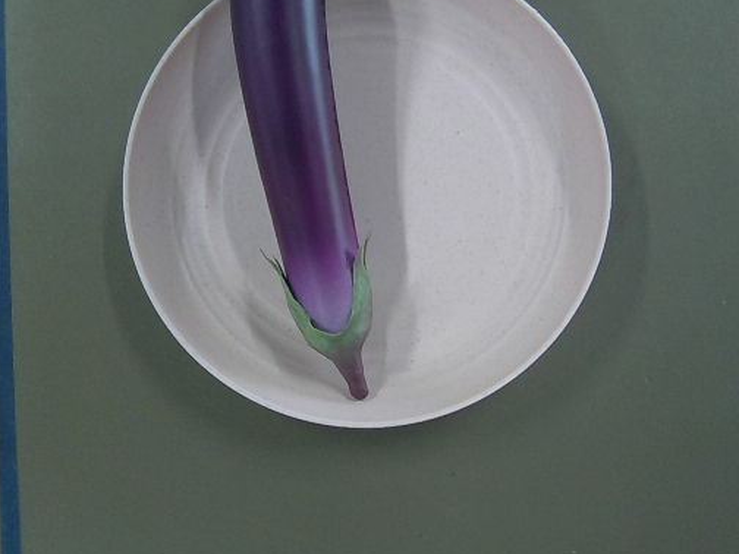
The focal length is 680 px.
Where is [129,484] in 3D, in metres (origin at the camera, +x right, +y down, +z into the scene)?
(-0.120, 0.104, 0.341)

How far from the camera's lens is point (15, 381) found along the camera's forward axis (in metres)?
0.349

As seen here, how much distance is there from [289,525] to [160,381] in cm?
9.7

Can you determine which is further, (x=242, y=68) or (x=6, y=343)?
(x=6, y=343)

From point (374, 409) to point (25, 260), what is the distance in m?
0.195

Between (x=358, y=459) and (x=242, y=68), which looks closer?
(x=242, y=68)

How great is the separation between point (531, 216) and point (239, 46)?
15.8 cm

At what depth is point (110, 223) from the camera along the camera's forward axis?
35.5 centimetres

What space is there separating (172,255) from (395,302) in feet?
0.364

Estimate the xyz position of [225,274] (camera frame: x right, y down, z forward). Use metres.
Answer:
(-0.072, -0.001, 0.343)

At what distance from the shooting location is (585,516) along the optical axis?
12.95 inches

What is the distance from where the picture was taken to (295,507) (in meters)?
0.336

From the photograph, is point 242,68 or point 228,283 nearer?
point 242,68

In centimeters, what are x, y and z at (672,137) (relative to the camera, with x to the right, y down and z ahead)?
(15.3, -7.1, 34.5)

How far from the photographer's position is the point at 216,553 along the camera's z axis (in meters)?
0.336

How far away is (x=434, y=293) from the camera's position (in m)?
0.338

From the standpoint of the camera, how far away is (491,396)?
0.337 m

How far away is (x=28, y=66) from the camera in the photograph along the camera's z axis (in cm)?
36.5

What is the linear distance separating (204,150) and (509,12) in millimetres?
163

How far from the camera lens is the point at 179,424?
343 mm
